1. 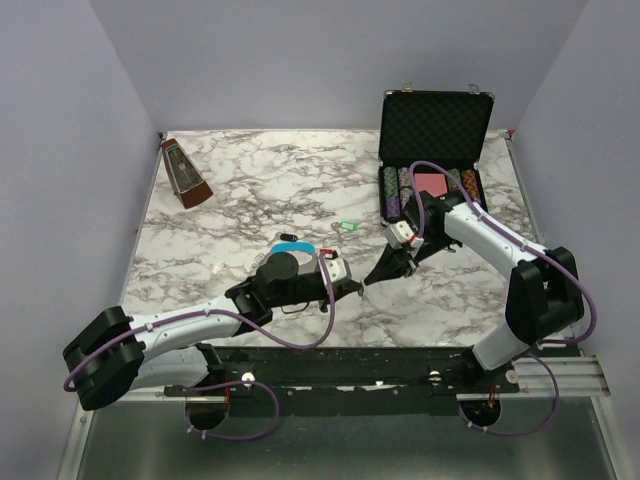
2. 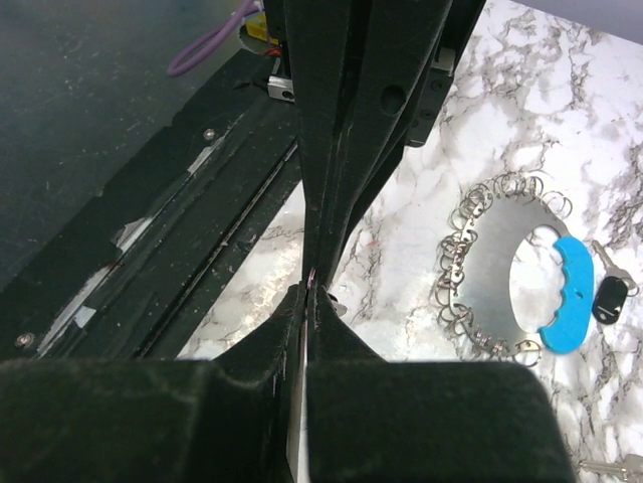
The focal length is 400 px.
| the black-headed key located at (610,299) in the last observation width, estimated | 2.3 cm. |
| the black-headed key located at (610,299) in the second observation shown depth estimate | 34.2 cm. |
